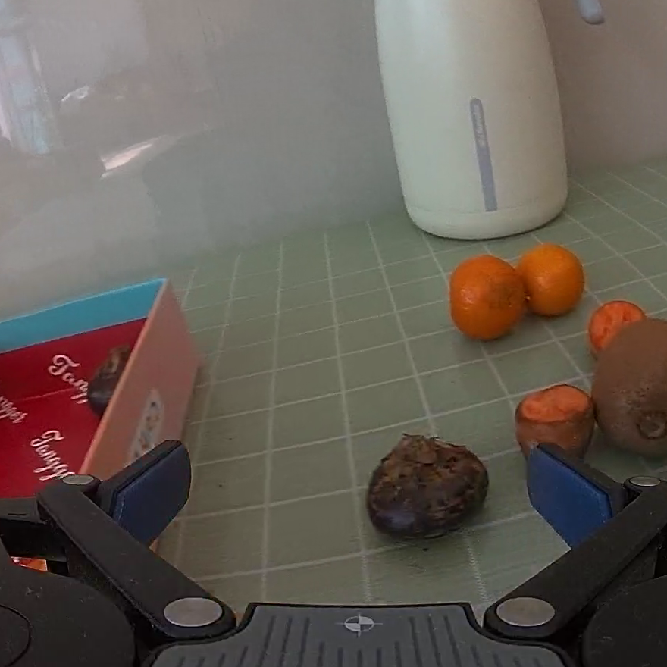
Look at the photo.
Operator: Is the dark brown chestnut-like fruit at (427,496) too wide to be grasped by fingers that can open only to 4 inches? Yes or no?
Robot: No.
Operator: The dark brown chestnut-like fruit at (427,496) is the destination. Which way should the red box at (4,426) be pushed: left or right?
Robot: Right.
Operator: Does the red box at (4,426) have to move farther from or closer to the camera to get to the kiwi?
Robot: Closer.
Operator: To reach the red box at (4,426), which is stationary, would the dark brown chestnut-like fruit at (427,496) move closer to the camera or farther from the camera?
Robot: Farther.
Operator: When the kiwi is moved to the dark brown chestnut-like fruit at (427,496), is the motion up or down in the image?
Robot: Down.
